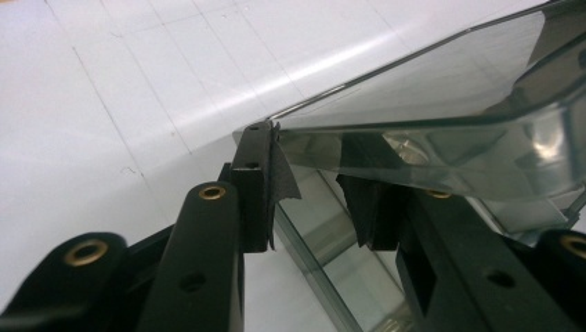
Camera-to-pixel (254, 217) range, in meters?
0.086 metres
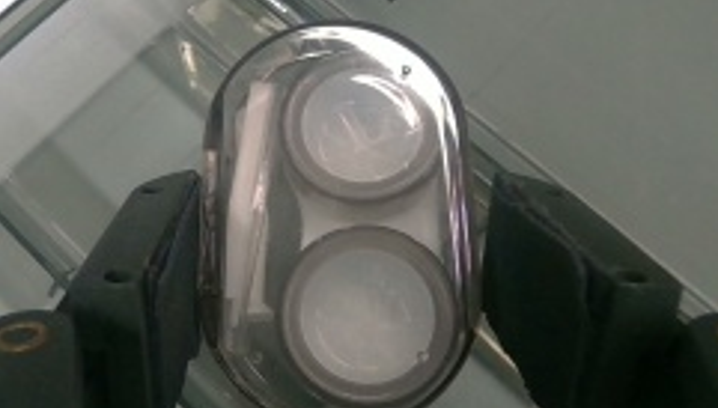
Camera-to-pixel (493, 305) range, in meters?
0.096 metres
